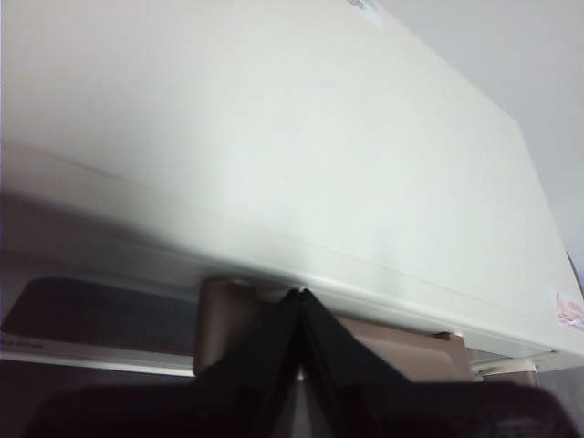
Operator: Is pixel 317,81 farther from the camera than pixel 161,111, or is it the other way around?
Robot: Pixel 317,81
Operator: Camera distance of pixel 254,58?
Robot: Roughly 16.1 centimetres
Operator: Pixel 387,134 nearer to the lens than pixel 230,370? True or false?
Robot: False
